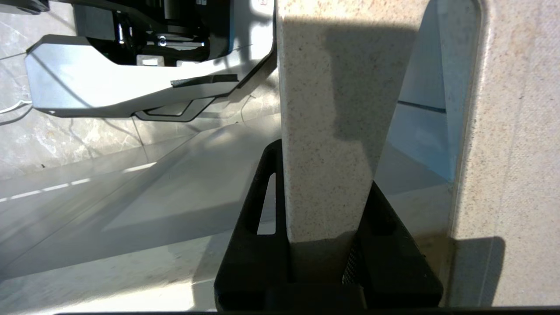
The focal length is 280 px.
- camera-to-surface at (212,66) distance: 66.1cm
- the surface at (162,131) distance from the surface at (154,51): 31.2cm
- nearer item, the surface at (121,144) vs the surface at (133,65): The surface at (133,65)
- further back: the surface at (154,51) or the surface at (162,131): The surface at (162,131)
- camera range to the surface at (192,101): 70.1cm
- viewer distance to the surface at (103,15): 75.5cm
- the surface at (103,15) / the surface at (192,101) distance: 36.0cm
- direct distance the surface at (121,144)–the surface at (212,66): 52.7cm
